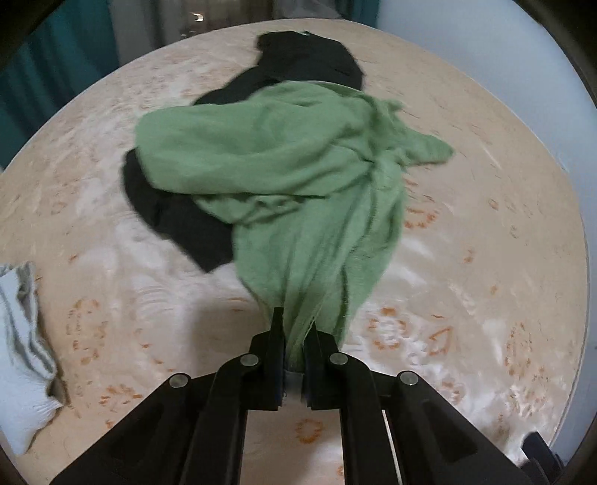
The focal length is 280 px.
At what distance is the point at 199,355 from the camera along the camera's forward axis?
0.15 meters

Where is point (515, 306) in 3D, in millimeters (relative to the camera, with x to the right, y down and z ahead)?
(163, 39, 161)

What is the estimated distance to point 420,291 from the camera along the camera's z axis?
0.544 feet

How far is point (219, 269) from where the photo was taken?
6.17 inches

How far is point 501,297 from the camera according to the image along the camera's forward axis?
165 millimetres

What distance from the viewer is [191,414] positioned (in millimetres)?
64

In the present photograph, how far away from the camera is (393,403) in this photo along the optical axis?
6.6 centimetres

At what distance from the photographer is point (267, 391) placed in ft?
0.24

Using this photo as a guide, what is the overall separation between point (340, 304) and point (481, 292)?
0.373 ft

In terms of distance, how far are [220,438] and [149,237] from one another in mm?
162

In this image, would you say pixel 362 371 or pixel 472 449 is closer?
pixel 472 449

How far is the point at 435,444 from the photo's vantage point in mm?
47

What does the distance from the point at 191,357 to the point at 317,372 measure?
3.88 inches

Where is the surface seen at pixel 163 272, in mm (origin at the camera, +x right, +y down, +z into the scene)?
(-89, 12, 166)

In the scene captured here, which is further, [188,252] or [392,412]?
[188,252]

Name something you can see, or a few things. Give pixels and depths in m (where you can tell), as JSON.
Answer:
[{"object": "patterned bedspread", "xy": [466, 299], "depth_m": 0.167}, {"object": "black garment", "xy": [179, 220]}, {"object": "green garment", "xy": [284, 179]}, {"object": "pale blue folded garment", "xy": [22, 351]}]

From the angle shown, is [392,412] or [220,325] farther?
[220,325]

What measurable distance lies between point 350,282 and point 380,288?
2.5cm
